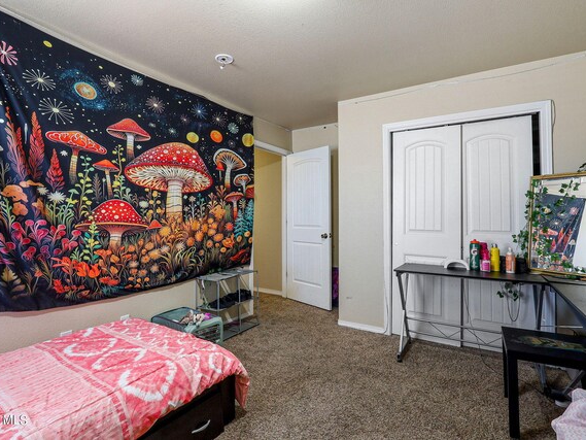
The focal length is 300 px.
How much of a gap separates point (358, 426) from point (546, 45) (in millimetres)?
3036

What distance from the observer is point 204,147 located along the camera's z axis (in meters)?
3.05

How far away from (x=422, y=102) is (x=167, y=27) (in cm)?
237

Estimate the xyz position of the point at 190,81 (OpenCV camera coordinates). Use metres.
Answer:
(-0.99, -1.33, 2.86)

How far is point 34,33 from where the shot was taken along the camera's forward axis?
6.25ft

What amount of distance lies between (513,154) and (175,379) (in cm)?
314

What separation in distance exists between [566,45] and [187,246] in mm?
3529

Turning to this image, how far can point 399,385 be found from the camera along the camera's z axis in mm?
2201

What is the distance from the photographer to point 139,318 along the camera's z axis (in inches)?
95.6

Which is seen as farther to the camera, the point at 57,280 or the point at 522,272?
the point at 522,272

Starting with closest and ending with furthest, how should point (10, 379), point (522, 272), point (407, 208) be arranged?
point (10, 379) → point (522, 272) → point (407, 208)

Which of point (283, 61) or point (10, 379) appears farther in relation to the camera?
point (283, 61)

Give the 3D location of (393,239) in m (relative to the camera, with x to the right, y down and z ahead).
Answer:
(1.06, 0.21, 3.21)

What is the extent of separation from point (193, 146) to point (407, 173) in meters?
2.19

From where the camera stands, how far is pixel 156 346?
1763 mm

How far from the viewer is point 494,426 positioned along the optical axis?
177cm

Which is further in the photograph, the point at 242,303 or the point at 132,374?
the point at 242,303

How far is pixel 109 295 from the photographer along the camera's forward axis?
2.26 metres

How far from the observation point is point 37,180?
188 centimetres

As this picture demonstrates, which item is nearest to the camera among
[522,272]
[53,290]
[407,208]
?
[53,290]

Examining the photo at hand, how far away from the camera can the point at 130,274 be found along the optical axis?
2.39 metres

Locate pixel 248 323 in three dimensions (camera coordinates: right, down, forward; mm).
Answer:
(-514, 1186, 3451)

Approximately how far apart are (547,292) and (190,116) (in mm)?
3535
